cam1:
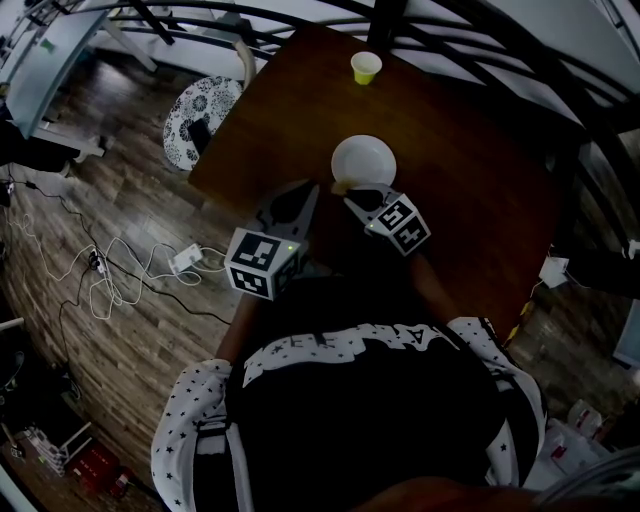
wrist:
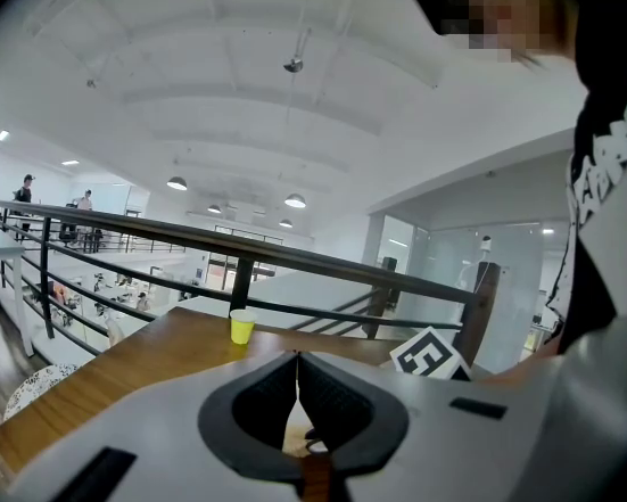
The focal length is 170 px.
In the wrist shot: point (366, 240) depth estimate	11 feet
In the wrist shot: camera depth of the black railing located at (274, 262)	2 feet
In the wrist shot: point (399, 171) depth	8 feet
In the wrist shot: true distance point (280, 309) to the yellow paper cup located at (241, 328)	1 foot
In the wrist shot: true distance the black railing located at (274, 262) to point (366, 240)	10 feet
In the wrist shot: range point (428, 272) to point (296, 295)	10 feet
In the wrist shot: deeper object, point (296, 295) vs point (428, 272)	Point (428, 272)
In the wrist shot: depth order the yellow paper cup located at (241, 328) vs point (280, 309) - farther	Point (280, 309)
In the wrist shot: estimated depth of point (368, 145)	11 feet
